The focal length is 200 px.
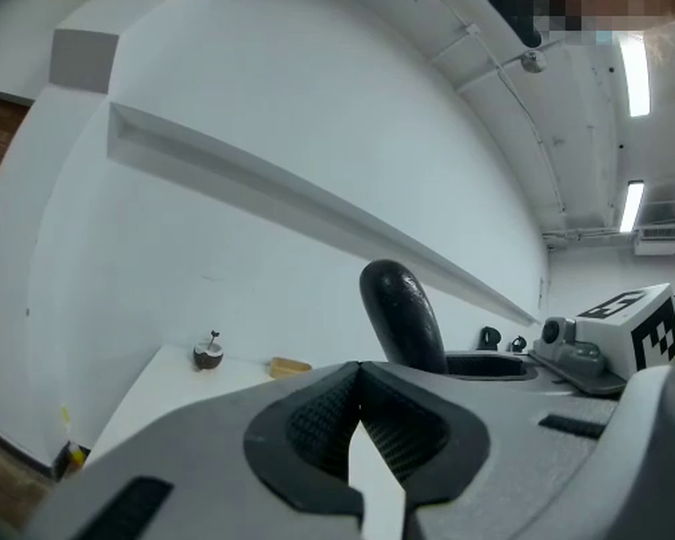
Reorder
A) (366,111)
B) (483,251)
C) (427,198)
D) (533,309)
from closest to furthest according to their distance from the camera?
1. (366,111)
2. (427,198)
3. (483,251)
4. (533,309)

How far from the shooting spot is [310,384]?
0.082 meters

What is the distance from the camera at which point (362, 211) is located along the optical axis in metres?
0.860

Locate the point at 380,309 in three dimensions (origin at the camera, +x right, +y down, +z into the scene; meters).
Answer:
(0.029, 0.027, 0.134)

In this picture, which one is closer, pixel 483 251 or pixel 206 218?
pixel 206 218

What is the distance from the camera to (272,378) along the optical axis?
2.288 ft

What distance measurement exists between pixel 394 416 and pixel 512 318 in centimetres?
322.3

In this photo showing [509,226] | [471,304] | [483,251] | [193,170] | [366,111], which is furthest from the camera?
[509,226]

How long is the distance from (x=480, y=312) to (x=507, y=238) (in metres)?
0.855

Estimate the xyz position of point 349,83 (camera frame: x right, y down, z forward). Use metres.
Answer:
(0.043, -0.953, 0.806)

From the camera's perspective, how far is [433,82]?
116.7 centimetres

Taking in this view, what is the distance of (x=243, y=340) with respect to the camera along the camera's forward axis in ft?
2.511

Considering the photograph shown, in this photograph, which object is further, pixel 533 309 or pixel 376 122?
pixel 533 309

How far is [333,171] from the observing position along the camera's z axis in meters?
0.777

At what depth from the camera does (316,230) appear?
0.902 metres

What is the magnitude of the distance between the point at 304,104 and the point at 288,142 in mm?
215

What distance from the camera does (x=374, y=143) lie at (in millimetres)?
881

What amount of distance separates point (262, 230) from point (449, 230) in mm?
1085

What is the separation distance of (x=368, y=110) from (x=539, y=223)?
3.944 meters

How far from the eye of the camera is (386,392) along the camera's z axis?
82 mm

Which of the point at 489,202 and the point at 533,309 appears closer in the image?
the point at 489,202

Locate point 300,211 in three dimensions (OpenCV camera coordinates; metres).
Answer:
(-0.167, -0.255, 0.866)

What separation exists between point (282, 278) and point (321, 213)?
34.4cm
